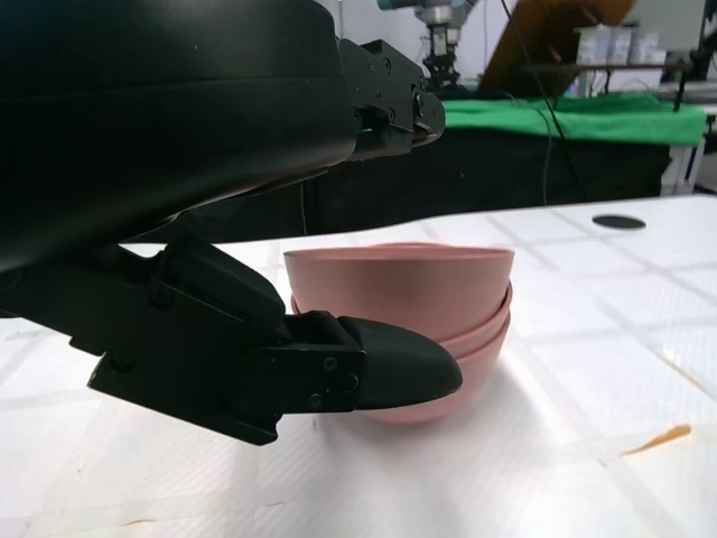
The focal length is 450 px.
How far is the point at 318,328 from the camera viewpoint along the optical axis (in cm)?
10.5

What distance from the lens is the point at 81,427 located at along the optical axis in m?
0.242

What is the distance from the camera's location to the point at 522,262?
0.431m

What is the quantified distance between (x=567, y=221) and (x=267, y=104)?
1.757 ft

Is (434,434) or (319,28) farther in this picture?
(434,434)

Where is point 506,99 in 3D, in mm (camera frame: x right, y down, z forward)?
(349, -417, 1084)

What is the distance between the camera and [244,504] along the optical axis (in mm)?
196

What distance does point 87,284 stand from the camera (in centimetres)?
7.6

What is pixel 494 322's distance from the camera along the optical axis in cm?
22.2

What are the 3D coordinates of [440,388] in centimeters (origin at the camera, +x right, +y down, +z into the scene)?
(1.9, 2.9, 10.9)

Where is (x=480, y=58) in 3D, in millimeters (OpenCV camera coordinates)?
(415, -755, 1585)

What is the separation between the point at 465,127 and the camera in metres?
0.803

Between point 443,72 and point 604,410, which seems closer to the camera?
point 604,410

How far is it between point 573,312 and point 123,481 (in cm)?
31.4

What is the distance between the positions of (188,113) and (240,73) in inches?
0.47

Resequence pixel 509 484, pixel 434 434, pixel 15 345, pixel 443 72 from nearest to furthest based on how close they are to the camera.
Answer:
pixel 509 484
pixel 434 434
pixel 15 345
pixel 443 72

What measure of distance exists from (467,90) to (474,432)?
1.131 m

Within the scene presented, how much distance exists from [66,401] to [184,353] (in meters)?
0.234

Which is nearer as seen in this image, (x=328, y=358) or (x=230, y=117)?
(x=230, y=117)

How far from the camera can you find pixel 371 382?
0.100 m

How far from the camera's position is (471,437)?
0.749ft

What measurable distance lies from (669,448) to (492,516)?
10.2 cm

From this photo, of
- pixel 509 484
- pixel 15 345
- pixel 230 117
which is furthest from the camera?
pixel 15 345
